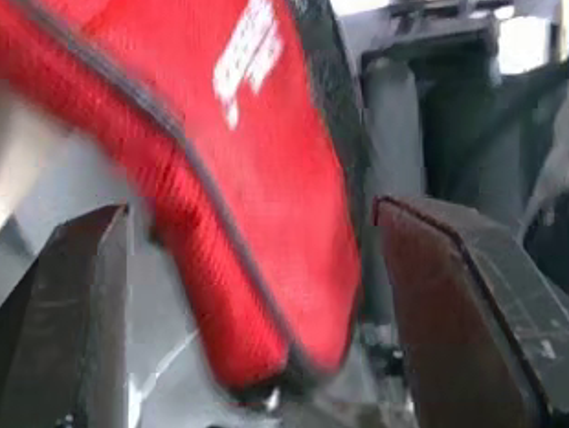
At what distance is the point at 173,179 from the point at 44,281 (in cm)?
2.7

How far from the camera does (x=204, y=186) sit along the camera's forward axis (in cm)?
10.4

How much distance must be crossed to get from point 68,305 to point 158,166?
0.030 metres

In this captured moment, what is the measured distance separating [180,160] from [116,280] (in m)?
0.020

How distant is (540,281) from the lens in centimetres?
8.0

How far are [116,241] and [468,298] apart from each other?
4.4 cm

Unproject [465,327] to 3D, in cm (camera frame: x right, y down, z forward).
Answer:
(1.9, 1.2, 8.1)

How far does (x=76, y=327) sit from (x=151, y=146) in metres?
0.034

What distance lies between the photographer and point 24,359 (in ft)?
0.224

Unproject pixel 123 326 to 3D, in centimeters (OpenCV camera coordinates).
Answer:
(-2.0, 1.4, 9.1)

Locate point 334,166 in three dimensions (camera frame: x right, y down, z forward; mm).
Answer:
(12, -12, 184)

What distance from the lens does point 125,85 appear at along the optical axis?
0.093m

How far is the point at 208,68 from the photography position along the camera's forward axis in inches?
4.74

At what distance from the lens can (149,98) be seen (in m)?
0.096

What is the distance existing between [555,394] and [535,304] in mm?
11

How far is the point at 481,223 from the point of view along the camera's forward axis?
0.090 metres

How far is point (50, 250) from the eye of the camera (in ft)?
0.293

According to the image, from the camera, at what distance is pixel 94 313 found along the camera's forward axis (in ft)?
0.247
